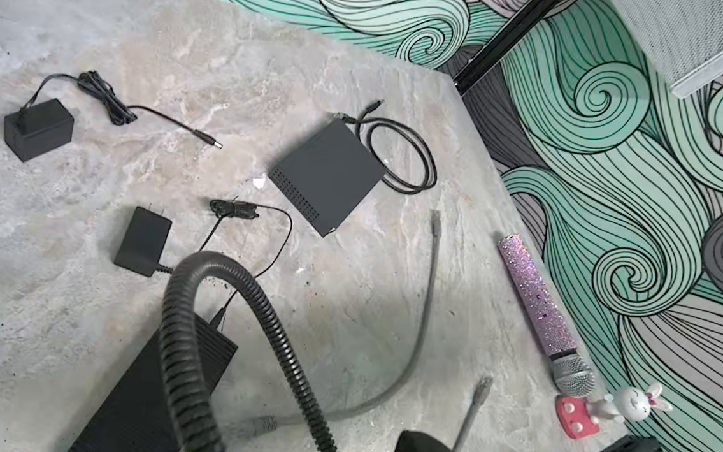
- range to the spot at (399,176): 0.693 metres
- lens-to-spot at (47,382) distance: 0.283 metres
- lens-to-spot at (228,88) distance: 0.552 metres
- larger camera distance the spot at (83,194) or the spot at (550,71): The spot at (550,71)
